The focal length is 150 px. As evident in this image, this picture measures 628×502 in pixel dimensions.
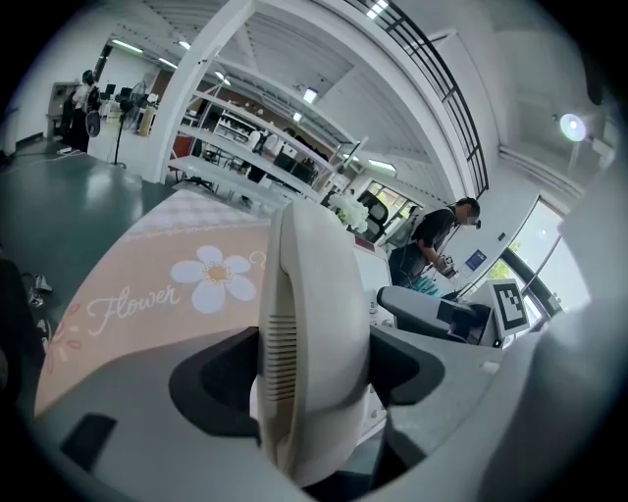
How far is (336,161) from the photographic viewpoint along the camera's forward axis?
5735 mm

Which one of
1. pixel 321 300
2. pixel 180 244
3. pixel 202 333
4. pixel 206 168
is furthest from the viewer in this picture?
pixel 206 168

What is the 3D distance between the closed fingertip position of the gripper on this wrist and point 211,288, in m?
0.254

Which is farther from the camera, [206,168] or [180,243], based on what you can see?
[206,168]

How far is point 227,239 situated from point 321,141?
21.070 feet

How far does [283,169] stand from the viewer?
213.0 centimetres

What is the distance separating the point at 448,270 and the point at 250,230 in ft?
4.877

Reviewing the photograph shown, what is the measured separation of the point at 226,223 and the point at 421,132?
243.8cm

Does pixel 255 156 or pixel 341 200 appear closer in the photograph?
pixel 341 200

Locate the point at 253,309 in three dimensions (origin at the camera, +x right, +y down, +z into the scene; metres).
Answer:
(-0.121, 0.118, 0.279)

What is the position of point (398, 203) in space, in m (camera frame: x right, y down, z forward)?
(2.831, -1.595, 4.366)

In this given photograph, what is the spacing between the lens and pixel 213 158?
6.642 feet

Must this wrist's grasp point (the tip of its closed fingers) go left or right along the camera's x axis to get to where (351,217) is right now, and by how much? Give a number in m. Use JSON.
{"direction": "right", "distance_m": 0.106}

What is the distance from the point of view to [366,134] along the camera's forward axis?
3.022 metres

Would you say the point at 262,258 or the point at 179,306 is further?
the point at 262,258

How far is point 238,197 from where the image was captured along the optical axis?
96.91 inches

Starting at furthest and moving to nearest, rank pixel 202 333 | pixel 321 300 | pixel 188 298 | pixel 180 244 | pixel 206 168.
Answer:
pixel 206 168 > pixel 180 244 > pixel 188 298 > pixel 202 333 > pixel 321 300

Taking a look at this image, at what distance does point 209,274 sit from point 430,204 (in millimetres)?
4839

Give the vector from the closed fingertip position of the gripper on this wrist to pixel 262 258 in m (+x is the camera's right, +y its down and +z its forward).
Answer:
(-0.152, -0.034, 0.299)

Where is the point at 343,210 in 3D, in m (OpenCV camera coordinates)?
(0.092, -0.123, 0.426)

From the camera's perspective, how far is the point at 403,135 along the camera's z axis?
208.6 cm

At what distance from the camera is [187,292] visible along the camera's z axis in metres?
0.218

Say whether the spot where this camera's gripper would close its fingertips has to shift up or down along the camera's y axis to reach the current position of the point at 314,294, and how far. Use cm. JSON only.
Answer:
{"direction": "up", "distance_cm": 3.1}

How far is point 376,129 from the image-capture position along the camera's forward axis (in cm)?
253.0

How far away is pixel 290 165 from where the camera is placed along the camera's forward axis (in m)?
2.169

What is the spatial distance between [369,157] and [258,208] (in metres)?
3.730

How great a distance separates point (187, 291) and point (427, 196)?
5.037 meters
